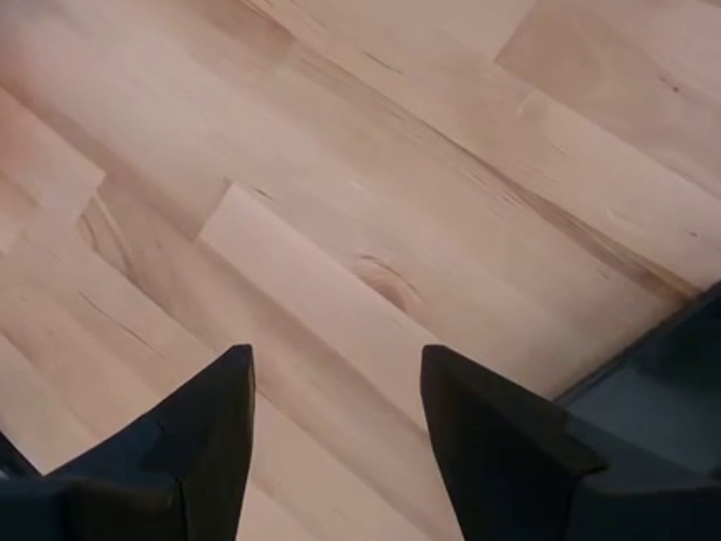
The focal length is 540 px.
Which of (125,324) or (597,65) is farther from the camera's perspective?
(125,324)

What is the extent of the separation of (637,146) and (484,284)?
0.104m

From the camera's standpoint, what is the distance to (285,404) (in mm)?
321

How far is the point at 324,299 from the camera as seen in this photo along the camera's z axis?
12.53 inches

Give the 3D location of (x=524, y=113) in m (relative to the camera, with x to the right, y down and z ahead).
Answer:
(0.088, -0.085, 0.304)

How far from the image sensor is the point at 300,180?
321mm

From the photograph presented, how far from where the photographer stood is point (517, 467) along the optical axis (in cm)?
7.3

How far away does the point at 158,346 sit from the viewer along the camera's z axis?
0.334 m

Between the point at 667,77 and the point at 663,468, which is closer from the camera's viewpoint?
the point at 663,468

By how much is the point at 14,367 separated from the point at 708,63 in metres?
0.456

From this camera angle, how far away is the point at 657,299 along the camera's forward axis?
0.293 meters

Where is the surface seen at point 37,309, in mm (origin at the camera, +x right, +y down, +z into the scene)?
(-225, 27, 348)

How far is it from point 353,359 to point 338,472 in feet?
0.221

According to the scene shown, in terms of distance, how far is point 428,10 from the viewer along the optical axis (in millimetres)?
312

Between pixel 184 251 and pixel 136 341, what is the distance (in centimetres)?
6.8

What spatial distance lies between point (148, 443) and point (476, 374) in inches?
2.11

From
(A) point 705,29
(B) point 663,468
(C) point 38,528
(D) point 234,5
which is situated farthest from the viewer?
(D) point 234,5

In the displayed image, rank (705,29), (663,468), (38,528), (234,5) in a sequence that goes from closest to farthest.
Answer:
1. (38,528)
2. (663,468)
3. (705,29)
4. (234,5)

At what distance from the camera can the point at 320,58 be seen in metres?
0.321

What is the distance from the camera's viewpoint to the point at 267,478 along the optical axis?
0.321 m

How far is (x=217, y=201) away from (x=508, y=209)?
171 mm

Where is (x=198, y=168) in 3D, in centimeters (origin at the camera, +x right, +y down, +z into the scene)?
(-10.4, -6.5, 33.2)

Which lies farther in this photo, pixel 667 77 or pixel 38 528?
pixel 667 77
